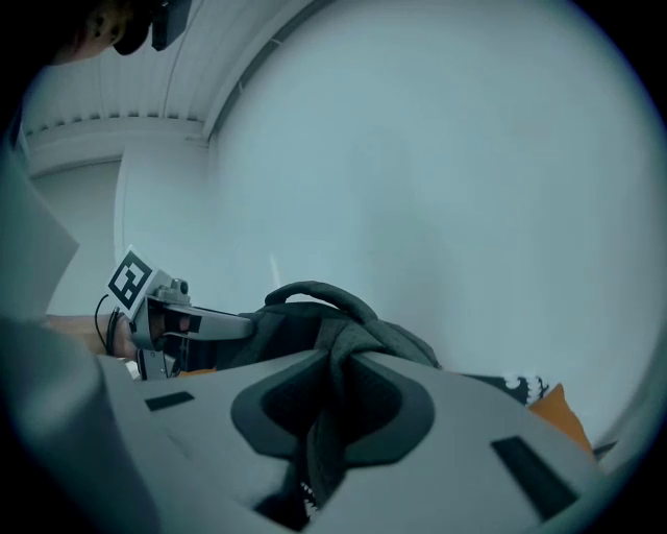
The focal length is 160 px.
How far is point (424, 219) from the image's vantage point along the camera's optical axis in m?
0.352

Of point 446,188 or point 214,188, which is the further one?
point 214,188

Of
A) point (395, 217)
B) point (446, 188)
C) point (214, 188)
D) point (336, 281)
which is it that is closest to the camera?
point (446, 188)

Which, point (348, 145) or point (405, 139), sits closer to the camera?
point (405, 139)

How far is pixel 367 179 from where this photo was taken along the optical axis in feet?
1.381

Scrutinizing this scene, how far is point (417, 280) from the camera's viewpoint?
387 millimetres

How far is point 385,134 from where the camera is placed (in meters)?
0.358

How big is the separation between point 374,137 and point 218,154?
1.648 meters

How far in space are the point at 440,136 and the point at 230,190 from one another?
4.247 feet

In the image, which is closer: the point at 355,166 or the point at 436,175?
the point at 436,175

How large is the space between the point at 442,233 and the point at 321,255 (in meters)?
0.393

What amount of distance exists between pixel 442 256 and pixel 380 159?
31.1 cm

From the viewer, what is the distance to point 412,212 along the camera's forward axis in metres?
0.367

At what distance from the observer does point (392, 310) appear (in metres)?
0.442

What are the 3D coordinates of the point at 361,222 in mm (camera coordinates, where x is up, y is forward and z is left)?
(136, 459, -78)

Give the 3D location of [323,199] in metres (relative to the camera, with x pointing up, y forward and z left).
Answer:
(0.240, 0.528, 0.041)

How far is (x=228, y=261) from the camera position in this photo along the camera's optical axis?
3.752ft

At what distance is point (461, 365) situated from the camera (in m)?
0.330

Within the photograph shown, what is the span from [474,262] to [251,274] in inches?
42.05

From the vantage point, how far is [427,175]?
0.324 m

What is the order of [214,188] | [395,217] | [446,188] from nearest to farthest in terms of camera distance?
1. [446,188]
2. [395,217]
3. [214,188]

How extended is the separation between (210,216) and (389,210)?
5.763 ft

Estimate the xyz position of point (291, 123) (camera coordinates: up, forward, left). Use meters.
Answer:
(0.659, 0.557, 0.200)
